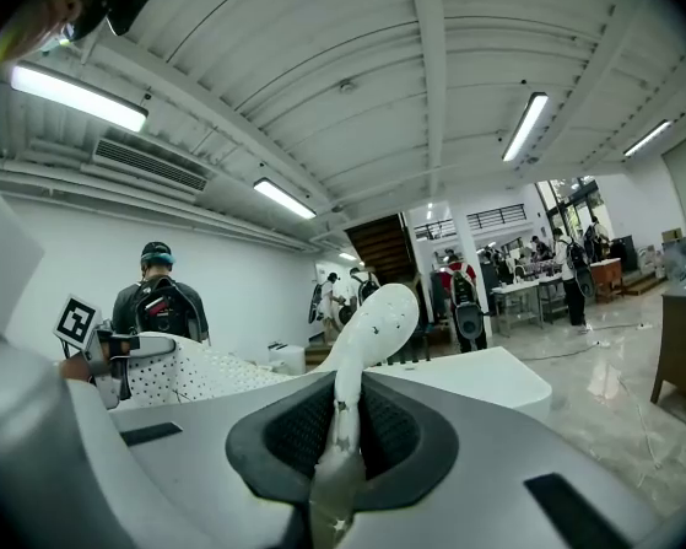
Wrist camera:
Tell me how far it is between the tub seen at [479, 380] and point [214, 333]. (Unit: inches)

About 116.2 in, straight-line.

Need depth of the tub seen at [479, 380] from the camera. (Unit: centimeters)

Approximately 81.7 cm.

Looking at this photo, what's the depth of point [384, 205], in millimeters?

It's 3518 mm away.

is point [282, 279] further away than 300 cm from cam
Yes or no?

yes

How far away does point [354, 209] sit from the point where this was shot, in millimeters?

Roughly 3566 mm from the viewpoint.

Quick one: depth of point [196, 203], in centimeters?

It's 226.2 cm away.

